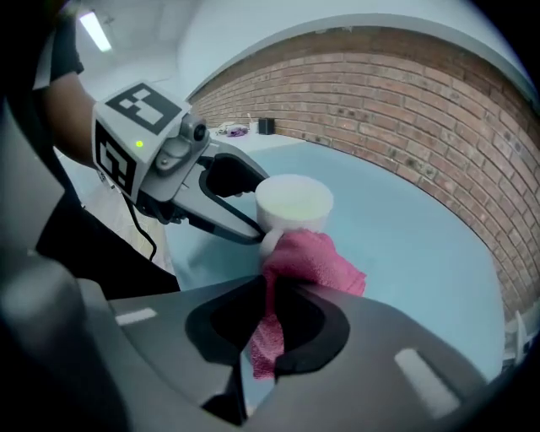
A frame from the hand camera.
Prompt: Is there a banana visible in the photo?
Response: No, there is not.

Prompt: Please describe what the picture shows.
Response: Two grippers are working over a light blue tabletop, one at a white mug and the other holding a pink cloth against it, with a brick wall behind.

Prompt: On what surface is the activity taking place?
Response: It is taking place on a light blue tabletop.

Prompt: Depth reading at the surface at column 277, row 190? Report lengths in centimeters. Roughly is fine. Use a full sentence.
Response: The photo places the surface at column 277, row 190 at a depth of 11 cm.

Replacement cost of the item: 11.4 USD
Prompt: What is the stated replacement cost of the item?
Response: 11.4 USD

